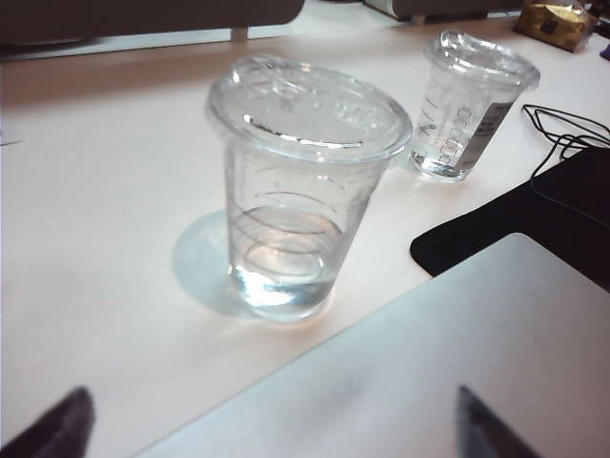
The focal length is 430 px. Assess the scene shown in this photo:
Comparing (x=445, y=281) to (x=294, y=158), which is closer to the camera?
(x=294, y=158)

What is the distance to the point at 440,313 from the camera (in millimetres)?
255

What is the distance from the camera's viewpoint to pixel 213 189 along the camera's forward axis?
34.5 cm

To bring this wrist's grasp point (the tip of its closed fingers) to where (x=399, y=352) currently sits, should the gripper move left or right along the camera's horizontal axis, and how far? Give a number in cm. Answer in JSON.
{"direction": "right", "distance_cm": 5.5}

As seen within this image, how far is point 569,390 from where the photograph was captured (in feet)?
0.754

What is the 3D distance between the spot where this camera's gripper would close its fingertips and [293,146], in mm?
113

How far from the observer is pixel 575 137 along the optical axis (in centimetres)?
55.9

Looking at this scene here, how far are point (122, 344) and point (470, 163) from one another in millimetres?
333

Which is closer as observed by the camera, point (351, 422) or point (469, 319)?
point (351, 422)

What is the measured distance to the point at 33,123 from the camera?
0.369 metres

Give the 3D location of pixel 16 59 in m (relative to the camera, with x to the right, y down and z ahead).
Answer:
(-0.310, -0.178, 0.452)

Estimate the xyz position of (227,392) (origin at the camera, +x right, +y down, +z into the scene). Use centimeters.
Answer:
(-4.3, 8.2, 22.0)

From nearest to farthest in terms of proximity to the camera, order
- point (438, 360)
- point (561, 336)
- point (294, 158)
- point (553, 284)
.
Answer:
1. point (294, 158)
2. point (438, 360)
3. point (561, 336)
4. point (553, 284)

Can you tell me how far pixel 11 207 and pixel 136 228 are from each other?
3.24 inches

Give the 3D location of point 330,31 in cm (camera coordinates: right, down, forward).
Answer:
(2.9, -33.1, 72.7)

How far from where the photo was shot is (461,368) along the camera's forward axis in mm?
229

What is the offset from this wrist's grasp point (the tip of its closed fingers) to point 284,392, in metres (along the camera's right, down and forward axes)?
(-0.004, 0.038, 0.107)

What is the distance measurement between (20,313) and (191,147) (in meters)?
0.200

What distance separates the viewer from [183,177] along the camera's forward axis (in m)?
0.349

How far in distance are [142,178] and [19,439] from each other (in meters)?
0.201

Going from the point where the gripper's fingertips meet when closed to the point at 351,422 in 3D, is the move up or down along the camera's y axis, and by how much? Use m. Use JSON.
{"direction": "down", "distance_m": 0.049}

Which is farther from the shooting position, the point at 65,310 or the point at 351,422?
the point at 65,310

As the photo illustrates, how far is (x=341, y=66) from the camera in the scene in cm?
61.1

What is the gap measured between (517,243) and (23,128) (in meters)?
0.405

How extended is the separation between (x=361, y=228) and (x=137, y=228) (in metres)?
0.165

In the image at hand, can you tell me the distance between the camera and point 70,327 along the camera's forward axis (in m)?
0.231

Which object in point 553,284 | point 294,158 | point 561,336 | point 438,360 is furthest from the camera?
point 553,284
